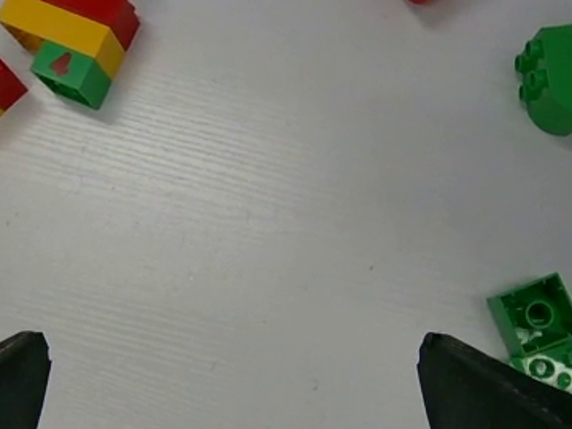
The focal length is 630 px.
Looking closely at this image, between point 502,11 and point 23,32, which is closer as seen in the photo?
point 23,32

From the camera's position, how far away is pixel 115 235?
13.38 inches

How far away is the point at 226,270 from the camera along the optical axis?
1.096 ft

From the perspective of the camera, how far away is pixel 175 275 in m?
0.335

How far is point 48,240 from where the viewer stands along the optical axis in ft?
1.117

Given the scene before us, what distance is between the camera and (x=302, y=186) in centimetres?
34.2

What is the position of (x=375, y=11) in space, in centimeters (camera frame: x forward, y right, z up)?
(36.0, 4.9, 11.1)

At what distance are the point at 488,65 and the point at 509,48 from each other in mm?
15

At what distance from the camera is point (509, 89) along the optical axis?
349 millimetres

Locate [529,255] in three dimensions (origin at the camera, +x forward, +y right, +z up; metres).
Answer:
(0.331, 0.124, -0.021)

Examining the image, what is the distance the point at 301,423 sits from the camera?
0.318 metres

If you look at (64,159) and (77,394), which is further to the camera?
(64,159)

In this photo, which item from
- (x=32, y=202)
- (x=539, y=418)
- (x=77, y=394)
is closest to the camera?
(x=539, y=418)

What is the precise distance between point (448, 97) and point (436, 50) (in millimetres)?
28

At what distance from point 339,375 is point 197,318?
3.14 inches

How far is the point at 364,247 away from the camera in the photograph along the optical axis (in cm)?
33.4

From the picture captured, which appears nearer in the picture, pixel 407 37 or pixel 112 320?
pixel 112 320

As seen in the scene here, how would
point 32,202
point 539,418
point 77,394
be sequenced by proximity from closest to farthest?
point 539,418, point 77,394, point 32,202

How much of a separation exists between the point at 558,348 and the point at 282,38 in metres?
0.216

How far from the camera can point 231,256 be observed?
33.6 cm

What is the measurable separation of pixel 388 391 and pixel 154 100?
0.203 meters

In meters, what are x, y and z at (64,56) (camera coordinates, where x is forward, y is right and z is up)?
(0.327, -0.117, 0.083)

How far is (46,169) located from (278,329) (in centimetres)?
15.9
